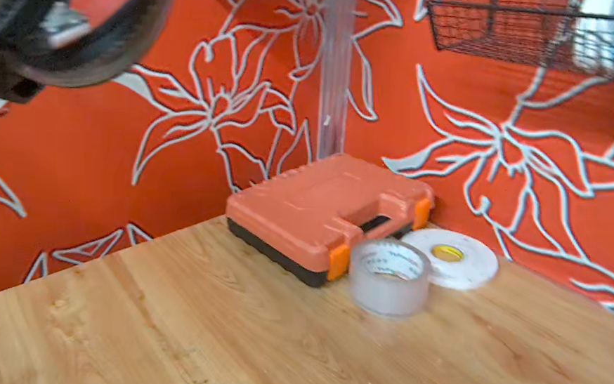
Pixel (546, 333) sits 58.9 cm from the camera.
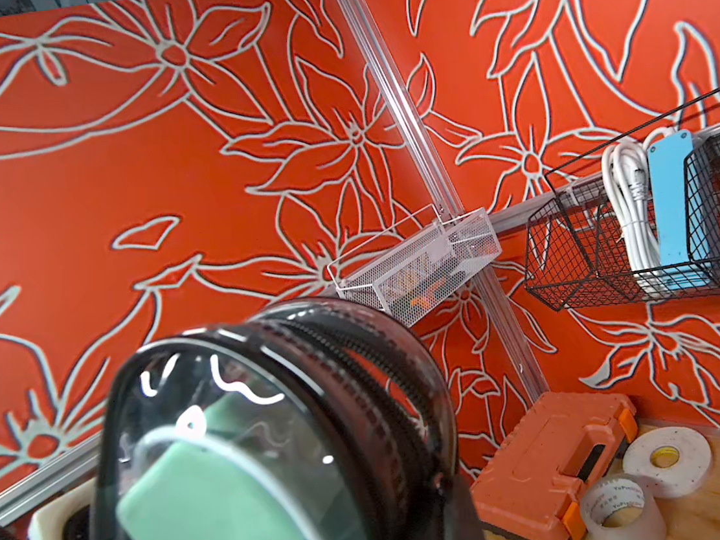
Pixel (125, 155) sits 67.5 cm from the camera.
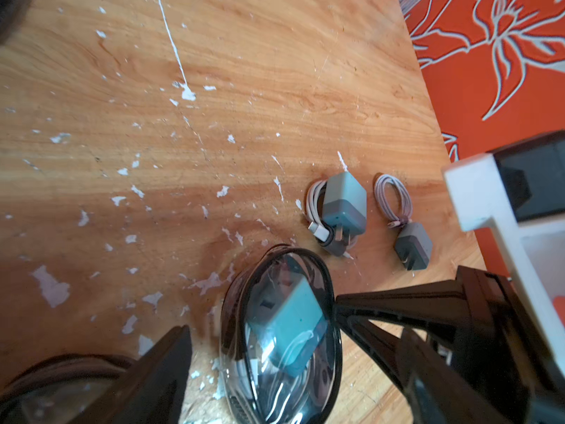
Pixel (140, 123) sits 16.2 cm from the camera.
